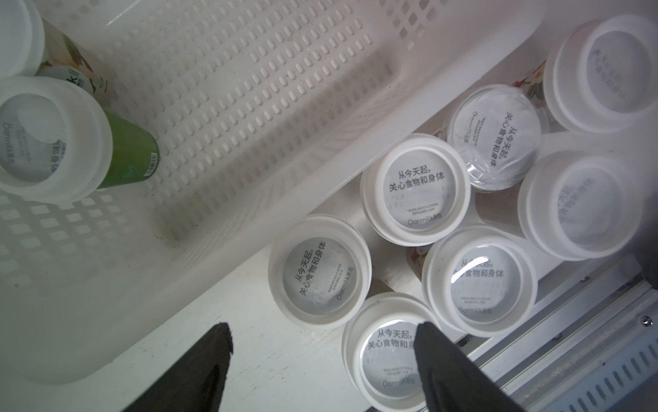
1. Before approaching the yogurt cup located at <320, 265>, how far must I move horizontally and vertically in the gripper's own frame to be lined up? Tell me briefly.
It's 0.3 cm left and 2.0 cm down.
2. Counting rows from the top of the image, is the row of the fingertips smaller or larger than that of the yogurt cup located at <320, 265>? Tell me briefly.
The row number is larger for the fingertips.
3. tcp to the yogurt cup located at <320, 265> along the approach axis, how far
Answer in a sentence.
Along the tool axis, the yogurt cup located at <320, 265> sits beyond the tool tip by 6.2 cm.
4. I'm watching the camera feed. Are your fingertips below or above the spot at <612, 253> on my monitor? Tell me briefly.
In the image, the fingertips are below the spot at <612, 253>.
